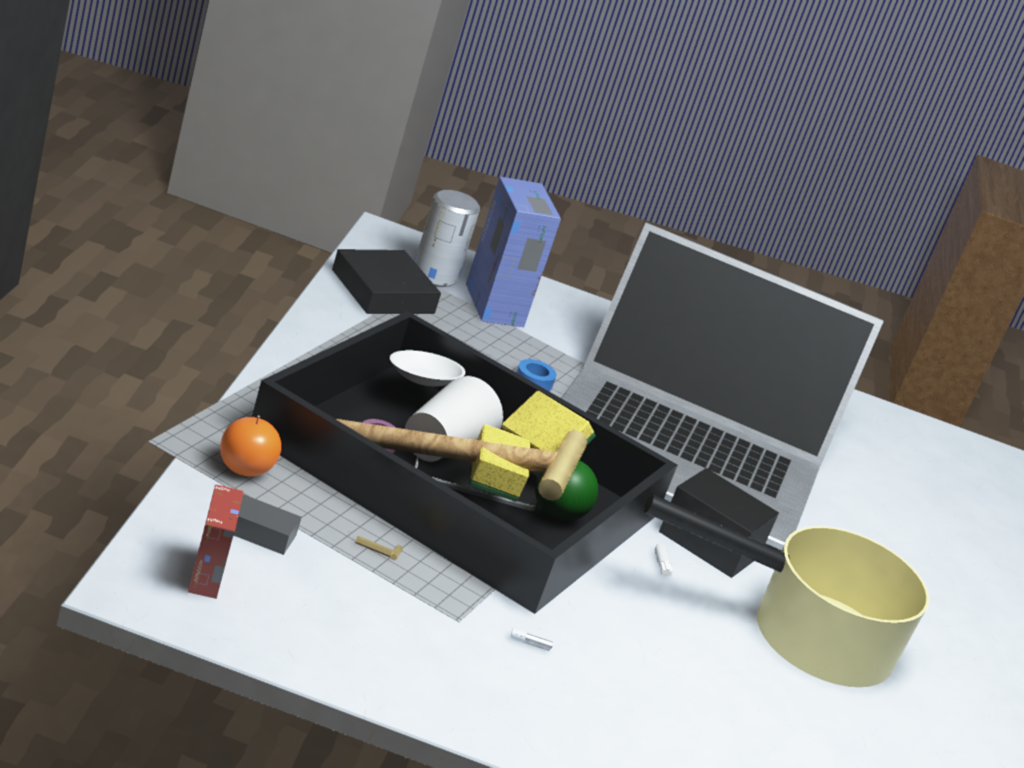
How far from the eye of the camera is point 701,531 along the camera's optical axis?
6.511 ft

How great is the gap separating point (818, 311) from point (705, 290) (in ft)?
0.495

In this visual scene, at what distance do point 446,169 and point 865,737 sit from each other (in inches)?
137.88

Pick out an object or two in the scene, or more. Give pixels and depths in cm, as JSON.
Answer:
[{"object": "box", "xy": [512, 252], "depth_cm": 243.6}, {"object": "cup", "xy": [458, 411], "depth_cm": 210.6}]

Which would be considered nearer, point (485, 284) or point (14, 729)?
point (485, 284)

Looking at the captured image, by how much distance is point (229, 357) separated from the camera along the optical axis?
4.000 meters

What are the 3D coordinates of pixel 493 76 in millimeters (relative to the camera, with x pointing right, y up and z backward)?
(-52, 870, -5153)

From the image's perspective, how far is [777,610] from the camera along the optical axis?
79.17 inches

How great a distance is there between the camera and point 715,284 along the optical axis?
241.8cm

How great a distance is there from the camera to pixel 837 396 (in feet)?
7.837

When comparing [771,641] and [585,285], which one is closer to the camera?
[771,641]

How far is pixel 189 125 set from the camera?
4.493 metres

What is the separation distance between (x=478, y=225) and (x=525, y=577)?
310.7cm

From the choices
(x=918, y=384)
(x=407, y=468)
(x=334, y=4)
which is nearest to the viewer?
(x=407, y=468)

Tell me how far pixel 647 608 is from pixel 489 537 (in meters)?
0.206

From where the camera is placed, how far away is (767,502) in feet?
7.435

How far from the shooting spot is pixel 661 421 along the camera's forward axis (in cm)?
236.3

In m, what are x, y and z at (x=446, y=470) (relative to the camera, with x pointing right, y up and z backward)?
(-0.076, -0.100, -2.115)
